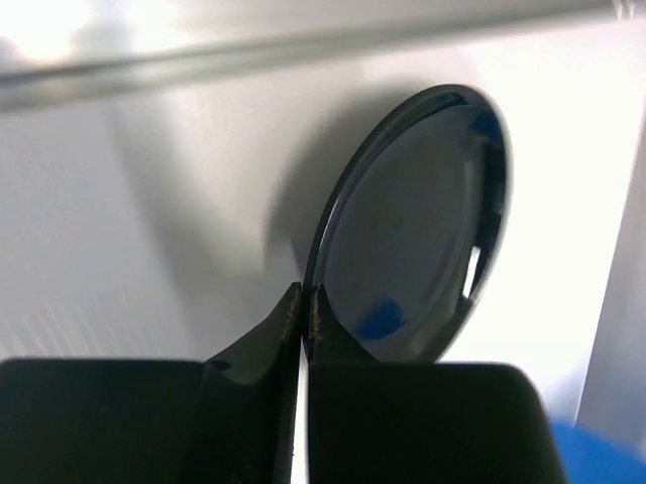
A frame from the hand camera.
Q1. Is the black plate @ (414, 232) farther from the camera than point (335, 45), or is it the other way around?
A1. black plate @ (414, 232)

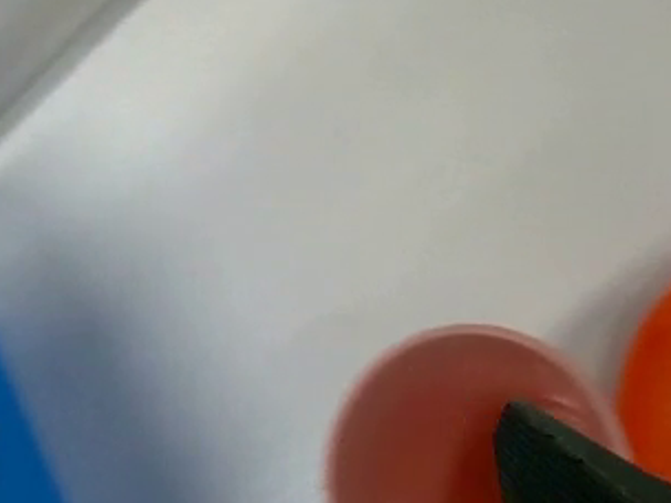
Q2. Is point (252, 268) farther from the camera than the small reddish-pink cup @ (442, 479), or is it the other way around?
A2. point (252, 268)

